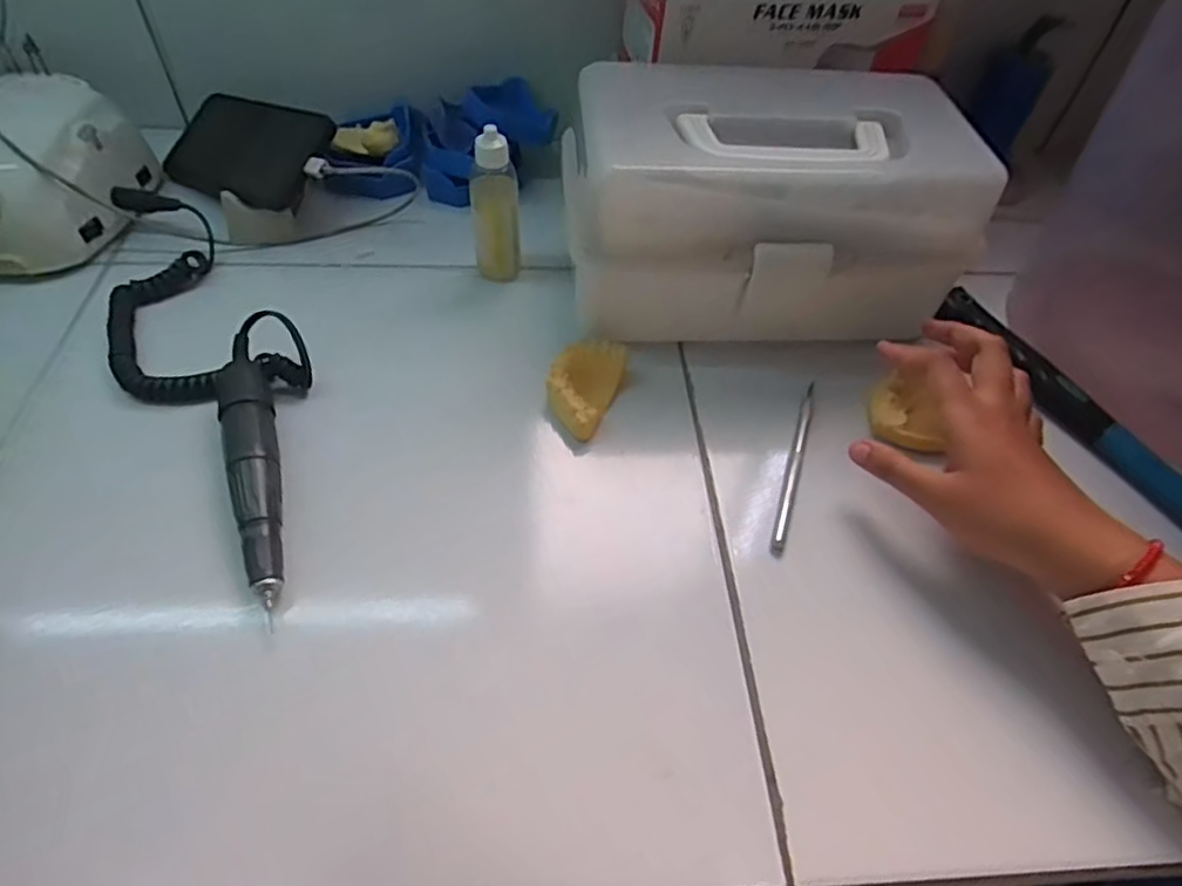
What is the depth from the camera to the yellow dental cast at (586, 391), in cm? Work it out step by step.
Edge pixels: (621, 344), (570, 435)
Real size across the line of sight ≈ 6.5 cm
Size in the image = √((621 − 570)² + (435 − 344)²) = 104 px
Focal length ≈ 690 px
Depth = focal length × real size ÷ size in the image = 690 × 6.5 ÷ 104 = 43.1 cm
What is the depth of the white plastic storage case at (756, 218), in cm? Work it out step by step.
Edge pixels: (561, 178), (1008, 178)
Real size across the line of sight ≈ 30.3 cm
Size in the image = 1008 − 561 = 447 px
Depth = focal length × real size ÷ size in the image = 690 × 30.3 ÷ 447 = 46.8 cm
